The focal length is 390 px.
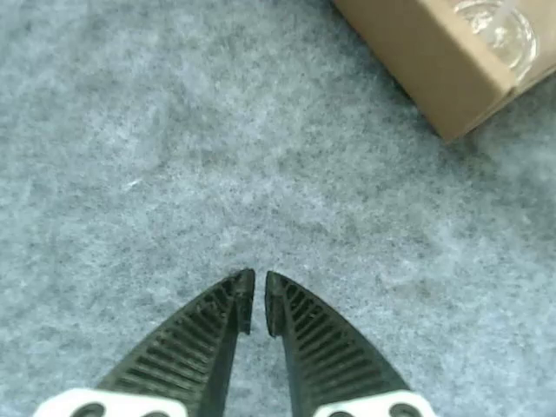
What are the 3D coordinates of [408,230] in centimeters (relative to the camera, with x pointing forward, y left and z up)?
(13.8, -4.2, -0.8)

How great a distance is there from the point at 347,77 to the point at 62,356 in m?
0.142

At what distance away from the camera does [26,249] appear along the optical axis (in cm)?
14.1

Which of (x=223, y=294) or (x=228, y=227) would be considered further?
(x=228, y=227)

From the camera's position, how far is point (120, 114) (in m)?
0.147

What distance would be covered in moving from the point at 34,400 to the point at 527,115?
0.661 ft

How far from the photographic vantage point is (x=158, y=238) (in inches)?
5.53

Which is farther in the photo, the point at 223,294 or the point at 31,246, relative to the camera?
the point at 31,246

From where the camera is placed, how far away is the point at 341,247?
0.138 metres

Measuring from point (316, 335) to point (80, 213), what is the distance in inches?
3.89

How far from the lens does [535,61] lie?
0.449ft

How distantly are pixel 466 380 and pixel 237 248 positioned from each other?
8.9 centimetres

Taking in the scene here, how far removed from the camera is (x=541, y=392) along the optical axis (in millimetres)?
129

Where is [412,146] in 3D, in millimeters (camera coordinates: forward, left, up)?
(142, -45, 23)

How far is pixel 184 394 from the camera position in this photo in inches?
3.09

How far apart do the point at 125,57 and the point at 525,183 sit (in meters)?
0.154

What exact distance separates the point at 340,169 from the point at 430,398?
0.271 feet

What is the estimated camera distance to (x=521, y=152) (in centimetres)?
14.1

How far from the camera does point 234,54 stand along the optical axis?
149 mm

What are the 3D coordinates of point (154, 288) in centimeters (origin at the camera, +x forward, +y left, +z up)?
(13.8, 4.7, -2.8)
